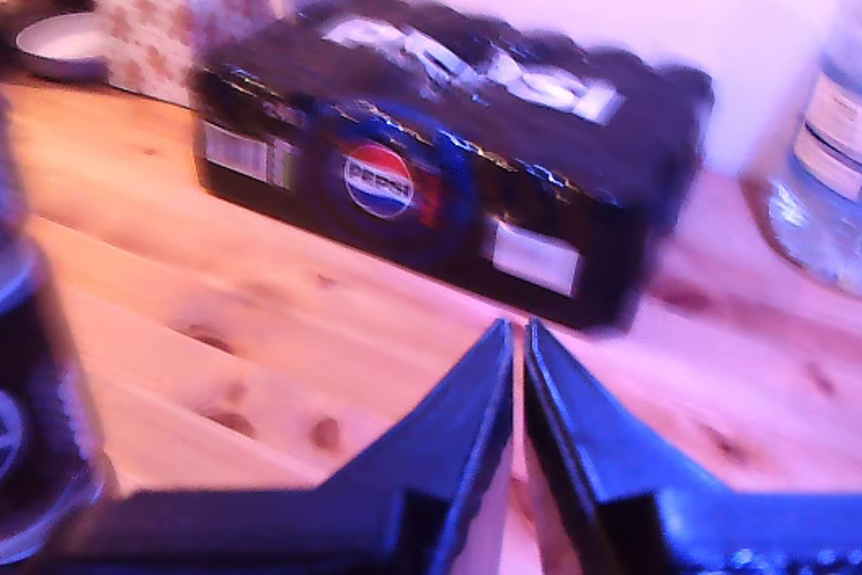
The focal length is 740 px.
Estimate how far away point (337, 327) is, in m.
0.52
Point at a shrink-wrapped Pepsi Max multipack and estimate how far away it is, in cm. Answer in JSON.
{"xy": [515, 165], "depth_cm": 49.7}
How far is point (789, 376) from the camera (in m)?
0.52
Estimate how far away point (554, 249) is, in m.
0.50
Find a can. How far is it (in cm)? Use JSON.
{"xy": [39, 469], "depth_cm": 25.0}
